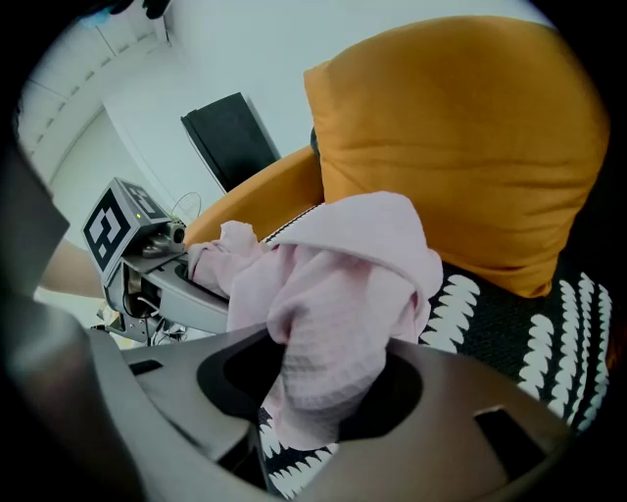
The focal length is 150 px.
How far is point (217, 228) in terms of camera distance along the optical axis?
15.19 inches

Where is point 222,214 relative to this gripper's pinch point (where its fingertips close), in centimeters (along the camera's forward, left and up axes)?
(27.9, 25.6, 15.7)

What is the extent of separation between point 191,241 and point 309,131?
27.65 inches

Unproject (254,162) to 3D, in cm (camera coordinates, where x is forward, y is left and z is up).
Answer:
(92.7, 42.4, 62.8)

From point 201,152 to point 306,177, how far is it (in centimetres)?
84.3

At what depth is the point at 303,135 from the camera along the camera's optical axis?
66.7 centimetres

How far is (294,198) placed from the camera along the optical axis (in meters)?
0.467

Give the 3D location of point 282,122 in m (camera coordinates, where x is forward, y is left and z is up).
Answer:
(0.683, 0.177, 0.732)

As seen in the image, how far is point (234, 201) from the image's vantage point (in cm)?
39.2

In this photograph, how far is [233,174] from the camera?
0.894m

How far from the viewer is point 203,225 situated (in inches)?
14.72

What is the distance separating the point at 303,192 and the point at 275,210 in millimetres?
110

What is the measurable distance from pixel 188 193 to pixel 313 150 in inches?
70.84

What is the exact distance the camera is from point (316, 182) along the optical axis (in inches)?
19.05

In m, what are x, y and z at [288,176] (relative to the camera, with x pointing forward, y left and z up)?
(0.434, 0.079, 0.230)

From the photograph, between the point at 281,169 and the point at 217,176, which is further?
the point at 217,176

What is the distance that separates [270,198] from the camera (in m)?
0.430

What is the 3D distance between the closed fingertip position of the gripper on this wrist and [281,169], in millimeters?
450

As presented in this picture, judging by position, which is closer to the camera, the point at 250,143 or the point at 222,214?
the point at 222,214

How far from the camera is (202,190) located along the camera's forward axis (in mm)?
1374

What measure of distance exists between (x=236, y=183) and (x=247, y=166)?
147 millimetres

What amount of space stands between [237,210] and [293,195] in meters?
0.179
